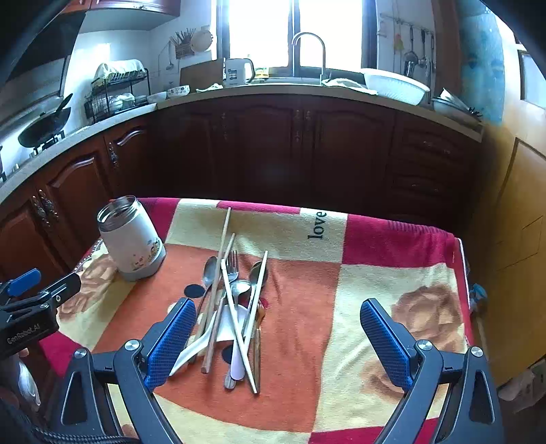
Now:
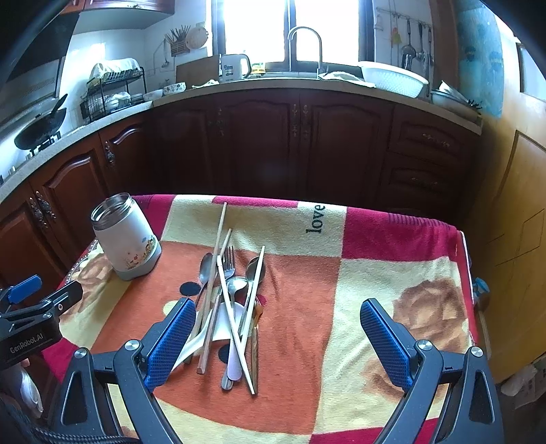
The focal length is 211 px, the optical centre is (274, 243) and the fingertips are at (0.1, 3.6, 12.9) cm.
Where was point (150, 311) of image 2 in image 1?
[154, 312]
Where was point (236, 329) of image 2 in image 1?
[240, 330]
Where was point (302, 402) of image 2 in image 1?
[303, 401]
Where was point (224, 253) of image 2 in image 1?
[228, 257]
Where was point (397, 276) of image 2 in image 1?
[395, 282]
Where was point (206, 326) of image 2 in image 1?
[210, 327]
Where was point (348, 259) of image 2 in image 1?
[348, 265]
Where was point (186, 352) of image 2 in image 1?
[190, 353]
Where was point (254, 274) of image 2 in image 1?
[257, 278]
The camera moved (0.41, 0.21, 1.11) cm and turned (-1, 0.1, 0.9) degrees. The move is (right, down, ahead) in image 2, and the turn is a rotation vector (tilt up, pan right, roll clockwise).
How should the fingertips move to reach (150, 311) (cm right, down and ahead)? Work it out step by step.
Match in image 1: (154, 312)
Lens distortion: too large to triangulate
Estimated depth ≈ 27.1 cm
Right of the camera ≈ -19.1 cm
Down from the camera ≈ 10.6 cm
From the fingertips = (right, down, depth) - fingertips = (-19.1, 10.6, 27.1) - (0.1, 3.6, 12.9) = (-19.2, 7.0, 14.2) cm
Between the fingers? no
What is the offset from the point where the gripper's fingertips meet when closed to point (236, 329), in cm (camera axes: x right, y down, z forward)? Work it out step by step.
Match in image 1: (240, 330)
Lens distortion: small
Corrected for the turn = (240, 330) rotated by (1, -0.1, -0.9) degrees = (241, 326)
Shift in x = 241 - 236 = 5 px, too small to triangulate
Estimated depth ≈ 24.8 cm
Right of the camera ≈ -4.8 cm
Down from the camera ≈ 10.8 cm
From the fingertips = (right, down, depth) - fingertips = (-4.8, 10.8, 24.8) - (0.1, 3.6, 12.9) = (-4.9, 7.2, 11.9) cm
Between the fingers? no
